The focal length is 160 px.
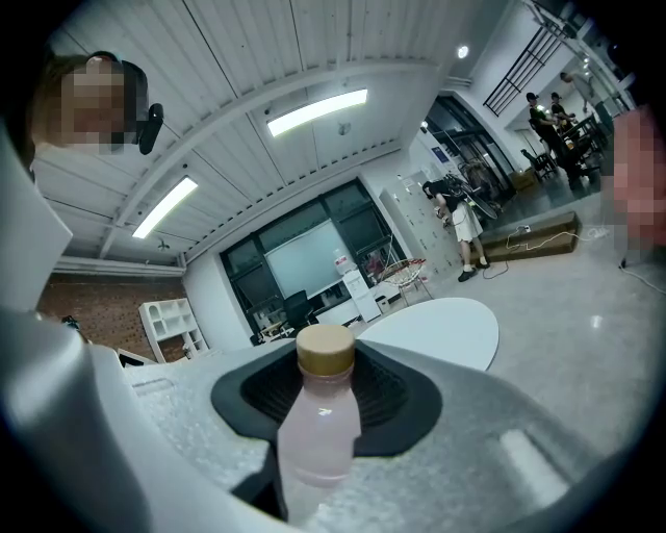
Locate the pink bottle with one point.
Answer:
[314,432]

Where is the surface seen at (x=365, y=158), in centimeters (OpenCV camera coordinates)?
(74.6, -215.2, 286.5)

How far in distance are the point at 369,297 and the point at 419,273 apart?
2.899 ft

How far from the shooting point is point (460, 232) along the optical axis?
69.47 inches

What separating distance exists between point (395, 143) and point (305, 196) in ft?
7.824

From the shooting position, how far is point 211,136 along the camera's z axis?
122.1 cm

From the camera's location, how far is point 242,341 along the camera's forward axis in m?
2.742

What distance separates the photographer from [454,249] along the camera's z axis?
228.2 cm

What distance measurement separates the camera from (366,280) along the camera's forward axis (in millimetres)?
3010

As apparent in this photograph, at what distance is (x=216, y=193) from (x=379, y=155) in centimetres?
315.9

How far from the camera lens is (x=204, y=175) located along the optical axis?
162.2 centimetres

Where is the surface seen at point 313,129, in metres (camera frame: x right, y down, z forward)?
(-0.229, -1.933, 1.877)

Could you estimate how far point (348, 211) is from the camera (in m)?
3.182

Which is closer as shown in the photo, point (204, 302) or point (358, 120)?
point (358, 120)

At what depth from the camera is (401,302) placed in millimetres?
2455

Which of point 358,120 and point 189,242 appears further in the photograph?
point 189,242

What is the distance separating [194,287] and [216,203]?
6.610ft

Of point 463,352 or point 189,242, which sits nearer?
point 463,352
